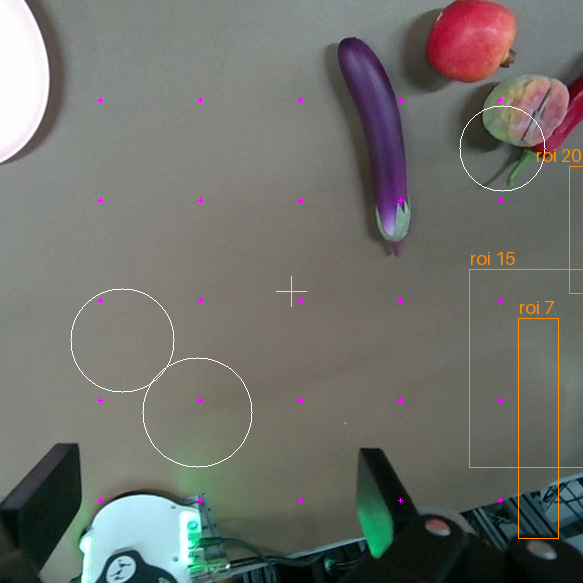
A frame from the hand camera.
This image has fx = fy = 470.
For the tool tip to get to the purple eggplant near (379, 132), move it 15cm to the right, 21cm up and 35cm forward.
